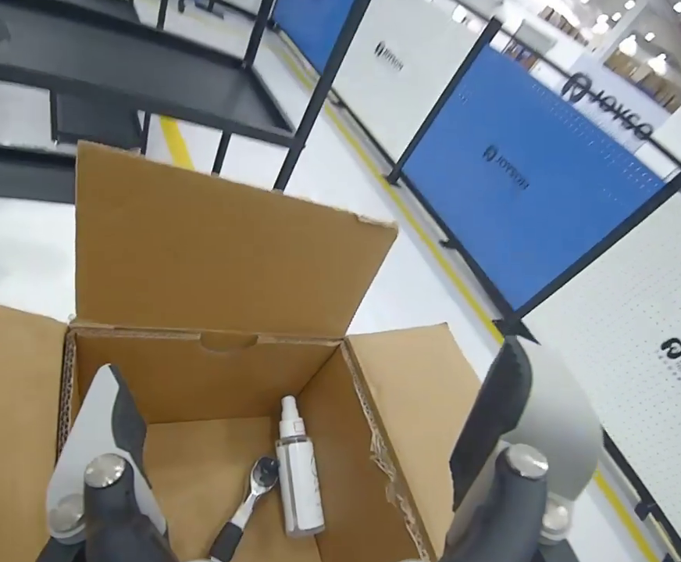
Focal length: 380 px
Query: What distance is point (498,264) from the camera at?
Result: Point (498,264) lies at roughly 2300 millimeters from the camera.
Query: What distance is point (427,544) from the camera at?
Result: Point (427,544) lies at roughly 256 millimeters from the camera.
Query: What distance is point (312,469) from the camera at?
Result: Point (312,469) lies at roughly 360 millimeters from the camera.
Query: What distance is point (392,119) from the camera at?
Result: Point (392,119) lies at roughly 2899 millimeters from the camera.
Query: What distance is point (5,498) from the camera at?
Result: Point (5,498) lies at roughly 161 millimeters from the camera.
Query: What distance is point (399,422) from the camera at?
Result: Point (399,422) lies at roughly 316 millimeters from the camera.
